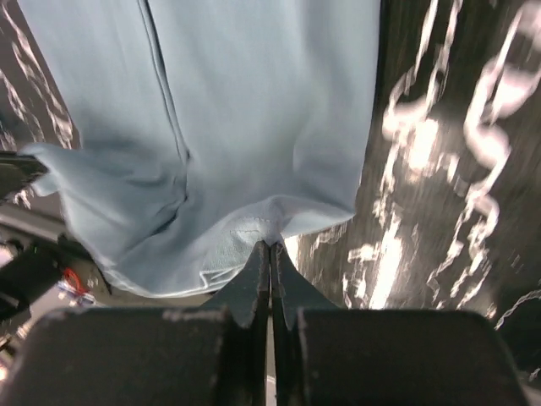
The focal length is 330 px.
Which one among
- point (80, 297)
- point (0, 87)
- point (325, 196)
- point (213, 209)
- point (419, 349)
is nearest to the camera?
point (419, 349)

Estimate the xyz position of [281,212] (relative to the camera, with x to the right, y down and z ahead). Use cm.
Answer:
(0.4, 0.3, 17.9)

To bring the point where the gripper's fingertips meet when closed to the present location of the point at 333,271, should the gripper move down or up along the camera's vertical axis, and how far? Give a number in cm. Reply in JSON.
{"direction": "down", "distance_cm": 3.2}

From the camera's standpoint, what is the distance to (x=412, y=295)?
244 mm

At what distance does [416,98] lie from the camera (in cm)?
16.8

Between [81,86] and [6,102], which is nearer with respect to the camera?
[81,86]

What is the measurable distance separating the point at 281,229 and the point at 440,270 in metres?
0.122

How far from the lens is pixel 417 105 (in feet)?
0.557

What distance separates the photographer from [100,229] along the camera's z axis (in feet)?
0.798

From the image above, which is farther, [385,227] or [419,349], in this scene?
[385,227]

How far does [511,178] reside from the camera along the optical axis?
17.1 cm

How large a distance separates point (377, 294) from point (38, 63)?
0.326m

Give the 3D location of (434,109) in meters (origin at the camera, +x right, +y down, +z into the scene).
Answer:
(0.082, -0.049, 0.168)

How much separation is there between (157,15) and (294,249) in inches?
7.29

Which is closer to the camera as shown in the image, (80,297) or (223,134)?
(223,134)

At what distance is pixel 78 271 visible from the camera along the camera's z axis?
0.445m

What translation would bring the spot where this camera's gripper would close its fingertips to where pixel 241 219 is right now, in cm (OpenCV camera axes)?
(-1.5, -1.3, 2.6)

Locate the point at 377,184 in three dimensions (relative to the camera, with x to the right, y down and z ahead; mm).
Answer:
(64, -13, 204)

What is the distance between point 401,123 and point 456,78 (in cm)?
3.3

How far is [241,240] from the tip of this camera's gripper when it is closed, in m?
0.034

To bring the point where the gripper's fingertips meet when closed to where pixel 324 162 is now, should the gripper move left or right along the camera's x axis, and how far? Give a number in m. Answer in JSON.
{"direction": "right", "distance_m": 0.032}

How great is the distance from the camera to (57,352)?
3.1cm

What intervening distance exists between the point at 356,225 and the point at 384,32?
0.391 ft

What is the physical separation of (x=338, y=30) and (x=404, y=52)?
0.110 ft

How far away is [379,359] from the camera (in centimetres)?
3.1

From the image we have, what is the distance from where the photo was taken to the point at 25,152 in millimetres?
235

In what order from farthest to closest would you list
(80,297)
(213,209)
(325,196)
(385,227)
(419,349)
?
(80,297), (213,209), (385,227), (325,196), (419,349)
